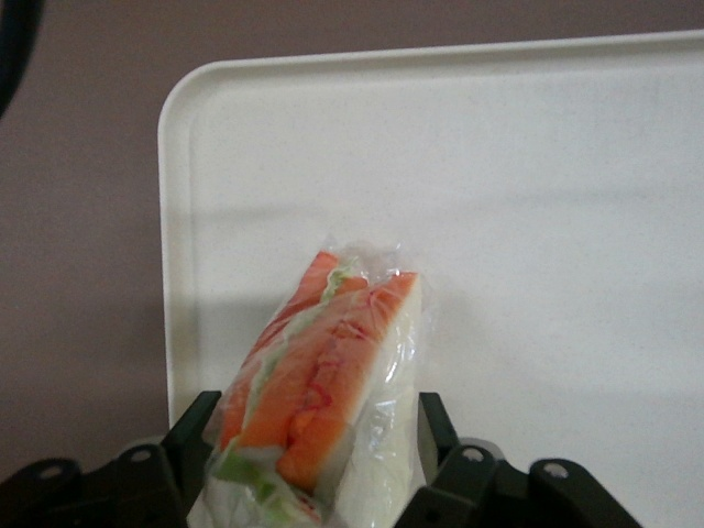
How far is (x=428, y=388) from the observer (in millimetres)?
209

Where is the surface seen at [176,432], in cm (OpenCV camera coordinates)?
(-5.1, 4.7, 12.2)

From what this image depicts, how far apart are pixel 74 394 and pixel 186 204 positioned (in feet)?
0.41

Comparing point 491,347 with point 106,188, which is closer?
point 491,347

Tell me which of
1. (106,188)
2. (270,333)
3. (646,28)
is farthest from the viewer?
(106,188)

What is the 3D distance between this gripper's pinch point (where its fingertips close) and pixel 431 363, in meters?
0.07

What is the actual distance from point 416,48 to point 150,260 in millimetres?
171

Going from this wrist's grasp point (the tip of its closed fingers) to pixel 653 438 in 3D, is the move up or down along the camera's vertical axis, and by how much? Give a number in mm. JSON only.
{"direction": "down", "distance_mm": 26}

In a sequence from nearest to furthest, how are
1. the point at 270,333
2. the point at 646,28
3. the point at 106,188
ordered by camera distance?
the point at 270,333, the point at 646,28, the point at 106,188

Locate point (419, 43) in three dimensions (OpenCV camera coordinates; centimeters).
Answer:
(3.1, -10.8, 20.3)

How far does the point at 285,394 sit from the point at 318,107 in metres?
0.14

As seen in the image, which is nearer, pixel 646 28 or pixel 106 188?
pixel 646 28

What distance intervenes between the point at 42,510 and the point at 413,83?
203 millimetres

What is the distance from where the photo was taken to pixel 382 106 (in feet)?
0.67

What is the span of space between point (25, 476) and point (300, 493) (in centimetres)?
6.5

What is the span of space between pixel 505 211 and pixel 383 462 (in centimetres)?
12.4

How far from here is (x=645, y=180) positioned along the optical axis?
19.3 centimetres

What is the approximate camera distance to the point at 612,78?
0.633 ft

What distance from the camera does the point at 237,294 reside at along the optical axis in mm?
217

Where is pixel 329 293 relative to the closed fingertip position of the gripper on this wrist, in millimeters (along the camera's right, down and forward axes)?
(2, -43, 11)

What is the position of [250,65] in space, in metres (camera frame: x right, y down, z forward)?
(-0.051, -0.099, 0.205)

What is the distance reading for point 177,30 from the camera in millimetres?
216

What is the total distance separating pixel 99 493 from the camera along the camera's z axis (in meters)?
0.10

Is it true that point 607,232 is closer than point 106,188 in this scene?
Yes

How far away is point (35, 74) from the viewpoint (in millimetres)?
226

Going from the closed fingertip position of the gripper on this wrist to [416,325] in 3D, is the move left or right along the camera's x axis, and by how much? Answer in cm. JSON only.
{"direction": "right", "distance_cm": 4.2}

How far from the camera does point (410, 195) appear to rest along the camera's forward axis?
0.20 meters
